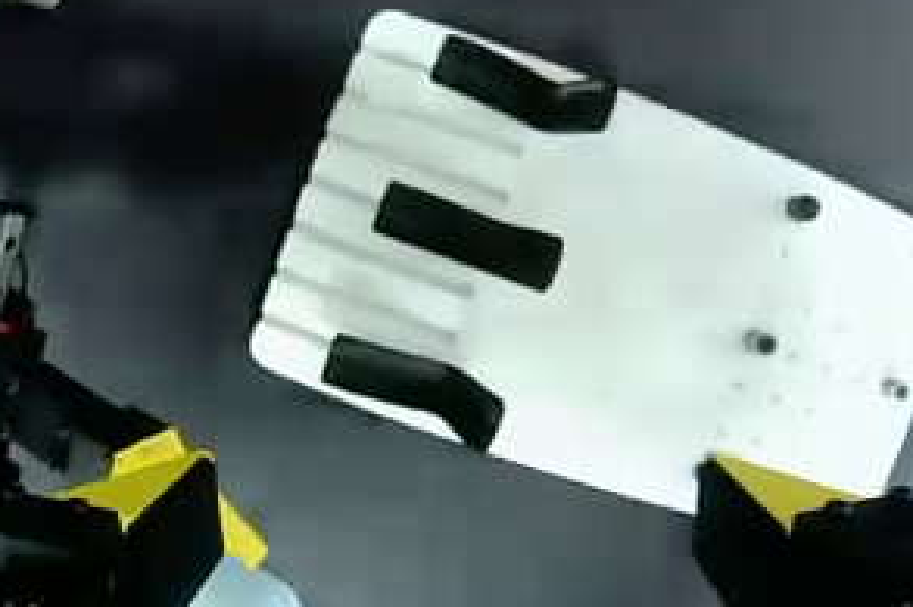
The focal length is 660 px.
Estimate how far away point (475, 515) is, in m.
0.27
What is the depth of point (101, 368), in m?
0.27
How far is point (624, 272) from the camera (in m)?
0.26
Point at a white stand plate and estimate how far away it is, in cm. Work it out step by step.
Pixel: (721, 319)
Edges: (546, 470), (677, 113)
Span in the image = √((677 - 546)² + (470 - 113)²) = 380 px
Physical span ≈ 15.9 cm
Depth = focal length × physical span / span in the image = 660 × 15.9 / 380 = 27.6 cm
